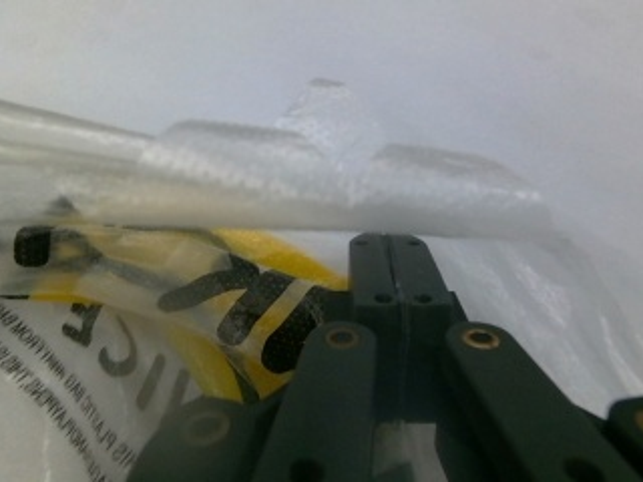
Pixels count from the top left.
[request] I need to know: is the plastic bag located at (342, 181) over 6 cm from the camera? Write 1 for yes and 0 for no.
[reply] 1
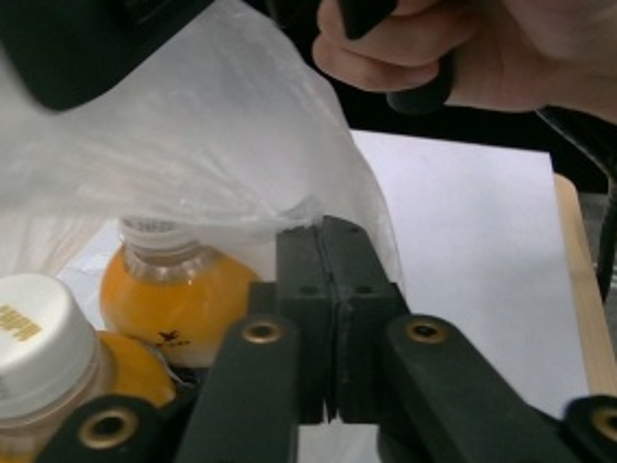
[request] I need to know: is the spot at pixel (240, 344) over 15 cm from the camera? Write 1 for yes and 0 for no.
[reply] 0
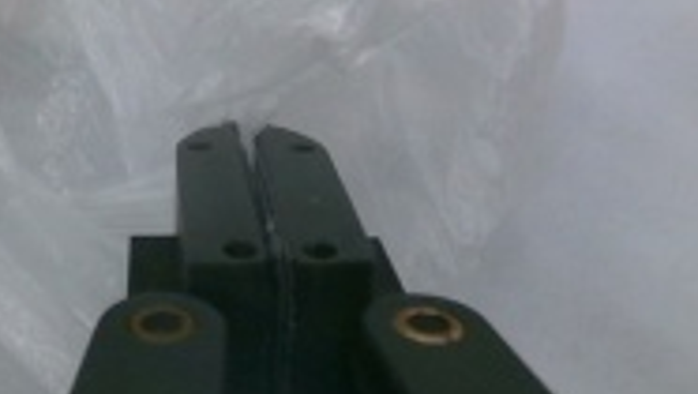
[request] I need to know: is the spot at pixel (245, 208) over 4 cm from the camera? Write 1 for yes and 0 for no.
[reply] 1
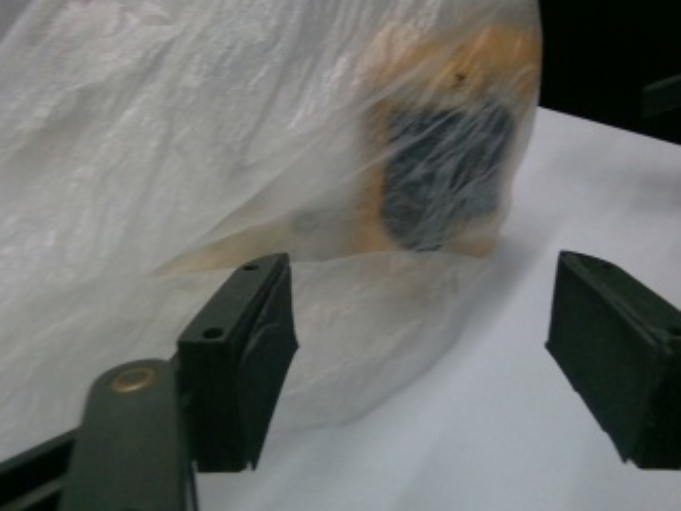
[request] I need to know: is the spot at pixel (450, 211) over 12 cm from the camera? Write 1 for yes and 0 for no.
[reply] 1
